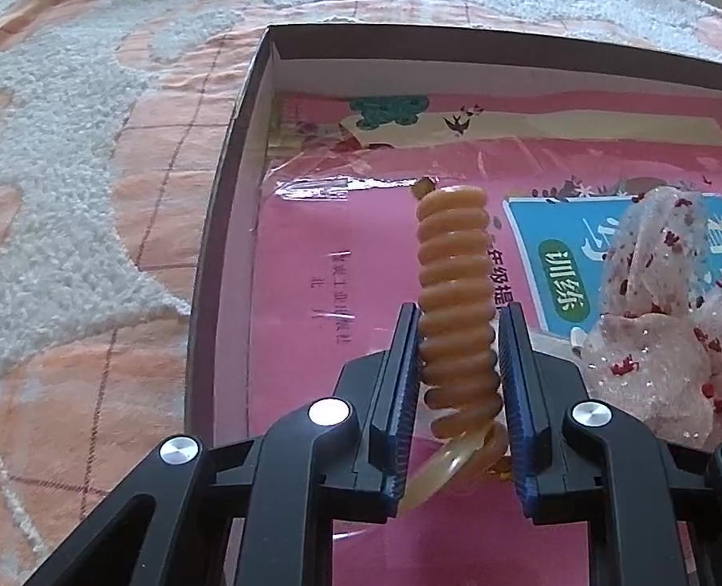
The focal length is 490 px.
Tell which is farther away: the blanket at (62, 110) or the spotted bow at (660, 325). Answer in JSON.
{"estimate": "blanket"}
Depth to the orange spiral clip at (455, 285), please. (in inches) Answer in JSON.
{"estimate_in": 4}
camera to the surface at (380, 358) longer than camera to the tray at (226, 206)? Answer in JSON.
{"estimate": false}
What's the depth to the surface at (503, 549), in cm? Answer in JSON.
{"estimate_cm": 12}
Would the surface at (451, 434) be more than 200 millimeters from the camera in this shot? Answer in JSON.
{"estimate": false}
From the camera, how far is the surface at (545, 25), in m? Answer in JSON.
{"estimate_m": 0.29}
